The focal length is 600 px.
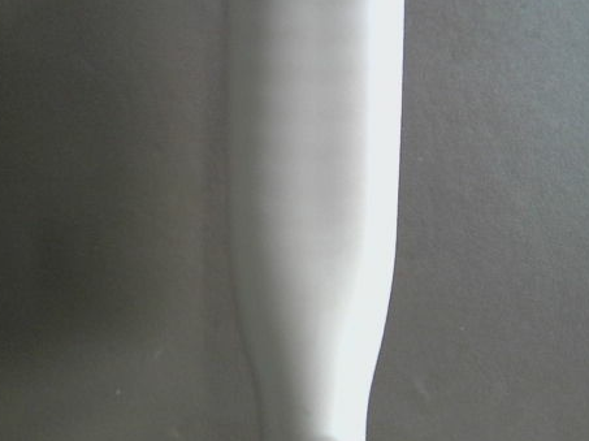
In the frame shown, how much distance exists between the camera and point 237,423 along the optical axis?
0.753 ft

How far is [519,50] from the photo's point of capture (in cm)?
22.9

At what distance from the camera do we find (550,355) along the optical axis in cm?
24.0

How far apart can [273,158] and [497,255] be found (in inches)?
5.73

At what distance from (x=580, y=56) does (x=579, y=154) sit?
37 millimetres

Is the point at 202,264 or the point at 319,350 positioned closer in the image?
the point at 319,350

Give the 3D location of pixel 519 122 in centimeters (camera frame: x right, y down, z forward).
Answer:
(8.5, -3.7, 23.2)

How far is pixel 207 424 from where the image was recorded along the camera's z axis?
22.8 cm

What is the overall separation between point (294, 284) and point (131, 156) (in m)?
0.124

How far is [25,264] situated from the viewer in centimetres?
21.6

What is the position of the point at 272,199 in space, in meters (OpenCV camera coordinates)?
(-0.004, -0.004, 0.116)

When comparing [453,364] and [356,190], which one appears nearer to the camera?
[356,190]

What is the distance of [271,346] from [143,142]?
0.407 feet

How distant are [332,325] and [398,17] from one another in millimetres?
66

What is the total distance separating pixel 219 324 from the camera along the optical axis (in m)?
0.226

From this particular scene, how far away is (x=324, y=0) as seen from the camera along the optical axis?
0.380ft

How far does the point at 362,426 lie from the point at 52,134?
0.505 feet

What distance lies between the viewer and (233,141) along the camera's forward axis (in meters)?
0.123

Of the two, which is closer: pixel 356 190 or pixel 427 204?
pixel 356 190

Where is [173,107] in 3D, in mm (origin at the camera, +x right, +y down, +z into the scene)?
(-45, -42, 218)

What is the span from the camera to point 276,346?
0.117m
